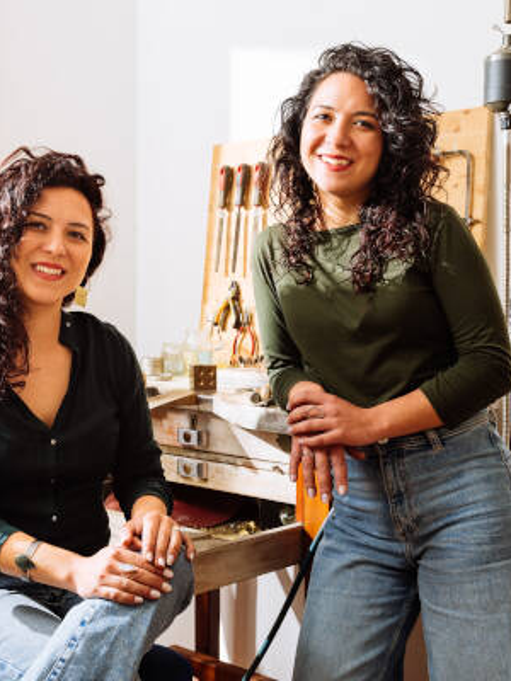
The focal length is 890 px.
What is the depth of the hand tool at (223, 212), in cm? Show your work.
Edges: (227, 165), (219, 272)
Actual size across the view ≈ 32.0 cm
Size in pixels = √((227 − 219)² + (272 − 165)²) = 107 px
Distance = focal length × actual size / size in pixels = 890 × 32.0 / 107 = 266.2 cm
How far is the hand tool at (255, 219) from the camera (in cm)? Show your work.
Edges: (255, 163), (245, 277)
Actual size across the view ≈ 32.8 cm
Size in pixels = √((255 − 245)² + (277 − 163)²) = 114 px
Distance = focal length × actual size / size in pixels = 890 × 32.8 / 114 = 256.1 cm
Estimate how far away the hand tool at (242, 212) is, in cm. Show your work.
Edges: (246, 163), (236, 274)
Actual size across the view ≈ 32.2 cm
Size in pixels = √((246 − 236)² + (274 − 163)²) = 111 px
Distance = focal length × actual size / size in pixels = 890 × 32.2 / 111 = 258.2 cm
